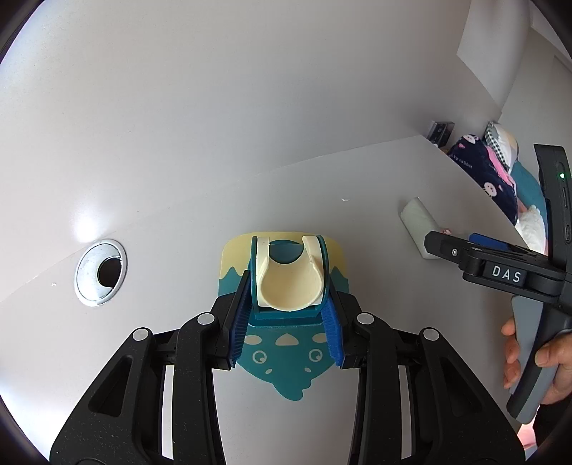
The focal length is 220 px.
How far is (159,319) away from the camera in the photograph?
0.13 meters

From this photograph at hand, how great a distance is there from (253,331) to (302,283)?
0.05 meters

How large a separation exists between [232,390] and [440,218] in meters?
0.29

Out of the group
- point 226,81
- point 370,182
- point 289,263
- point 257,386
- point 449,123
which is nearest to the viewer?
point 289,263

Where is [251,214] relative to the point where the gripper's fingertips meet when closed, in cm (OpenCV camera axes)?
(-3.1, -4.6, 6.4)

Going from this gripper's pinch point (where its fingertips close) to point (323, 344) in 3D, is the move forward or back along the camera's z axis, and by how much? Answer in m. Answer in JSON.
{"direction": "back", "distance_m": 0.022}

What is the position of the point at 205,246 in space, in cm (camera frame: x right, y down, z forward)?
(-6.6, 1.5, 16.8)

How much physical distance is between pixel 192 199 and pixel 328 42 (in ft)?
0.65

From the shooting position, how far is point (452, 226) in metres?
0.23

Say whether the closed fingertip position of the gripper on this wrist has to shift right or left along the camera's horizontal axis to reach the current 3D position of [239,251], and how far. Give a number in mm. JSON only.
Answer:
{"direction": "left", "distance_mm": 29}

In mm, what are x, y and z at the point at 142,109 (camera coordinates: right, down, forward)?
(-101, -82, 113)

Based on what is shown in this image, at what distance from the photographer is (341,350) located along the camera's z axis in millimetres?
67

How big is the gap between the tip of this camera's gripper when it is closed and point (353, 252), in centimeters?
8.0

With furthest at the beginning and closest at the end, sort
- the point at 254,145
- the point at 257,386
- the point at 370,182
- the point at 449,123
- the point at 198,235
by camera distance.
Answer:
the point at 449,123 > the point at 370,182 > the point at 254,145 > the point at 198,235 > the point at 257,386

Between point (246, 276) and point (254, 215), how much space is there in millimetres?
98

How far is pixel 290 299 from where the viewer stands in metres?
0.08

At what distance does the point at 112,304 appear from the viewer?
12.3 centimetres

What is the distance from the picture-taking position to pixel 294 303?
83 mm

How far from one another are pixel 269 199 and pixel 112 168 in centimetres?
14.5

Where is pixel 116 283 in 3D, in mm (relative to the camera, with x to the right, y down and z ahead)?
(-138, 45, 134)

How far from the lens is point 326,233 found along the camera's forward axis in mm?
193

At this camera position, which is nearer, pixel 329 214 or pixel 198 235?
pixel 198 235

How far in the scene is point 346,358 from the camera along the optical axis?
6.4 centimetres

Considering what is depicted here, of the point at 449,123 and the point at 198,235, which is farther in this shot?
the point at 449,123

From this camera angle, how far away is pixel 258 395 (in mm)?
109

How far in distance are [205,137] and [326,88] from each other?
0.420ft

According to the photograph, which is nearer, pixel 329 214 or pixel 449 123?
pixel 329 214
